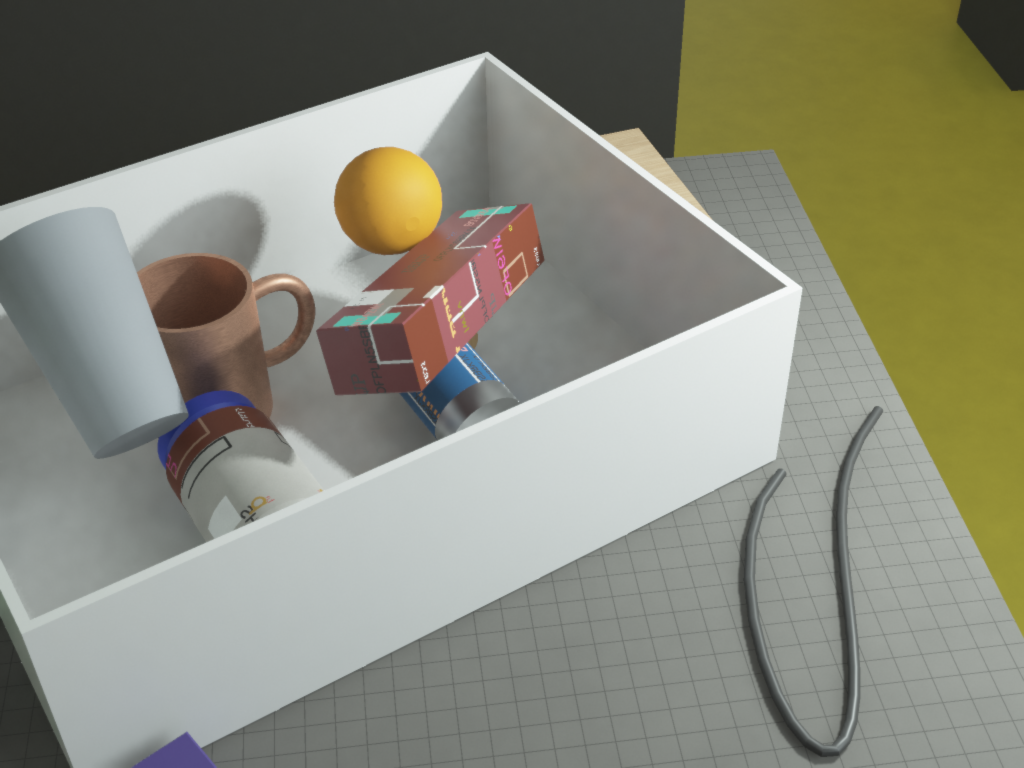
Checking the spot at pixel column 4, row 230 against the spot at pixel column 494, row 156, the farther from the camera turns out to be the spot at pixel column 494, row 156.
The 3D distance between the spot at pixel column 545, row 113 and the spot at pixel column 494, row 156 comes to 8.7 cm.
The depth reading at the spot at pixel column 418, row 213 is 77.1 cm.
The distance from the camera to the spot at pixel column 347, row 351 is 68.3 cm.
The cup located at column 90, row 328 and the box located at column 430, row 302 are 16.6 cm apart.
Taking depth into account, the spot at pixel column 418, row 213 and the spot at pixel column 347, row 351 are 12.2 cm apart.
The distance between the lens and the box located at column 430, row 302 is 68.9 cm.
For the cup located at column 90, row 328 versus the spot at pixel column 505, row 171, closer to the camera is the cup located at column 90, row 328.
